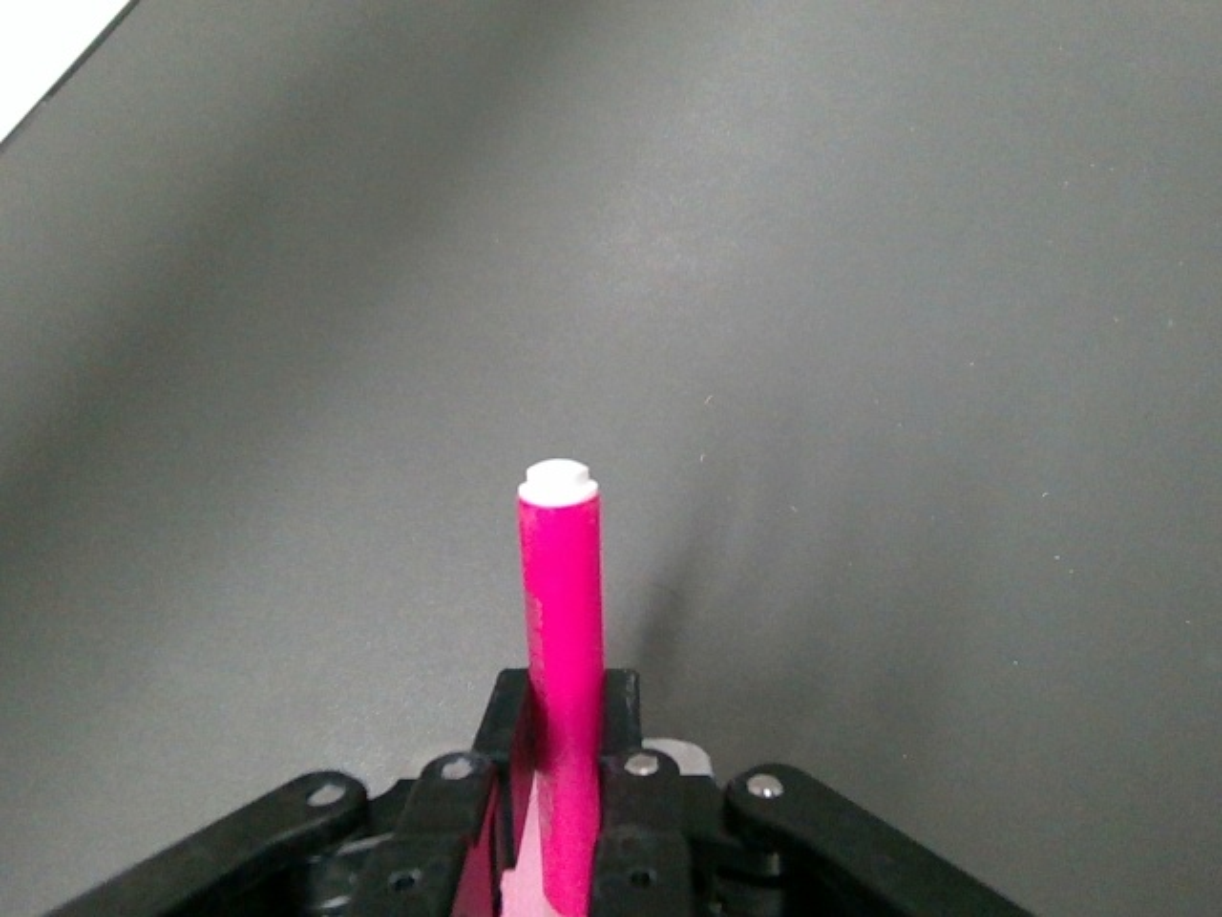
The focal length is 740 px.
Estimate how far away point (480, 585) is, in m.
0.30
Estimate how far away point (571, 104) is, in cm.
30.3
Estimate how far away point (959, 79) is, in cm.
31.3
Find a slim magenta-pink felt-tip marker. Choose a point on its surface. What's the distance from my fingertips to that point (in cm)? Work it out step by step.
Where the fingertips would meet: at (570, 746), depth ≈ 16.4 cm
Slim magenta-pink felt-tip marker: at (562, 669), depth ≈ 14.2 cm
Forward = object depth − fingertip depth = 14.2 − 16.4 = -2.2 cm
Right of the fingertips ≈ 0.0 cm
Down from the fingertips ≈ -2.3 cm
Distance = √(forward² + right² + down²) = √((-2.2)² + 0.0² + (-2.3)²) = 3.2 cm
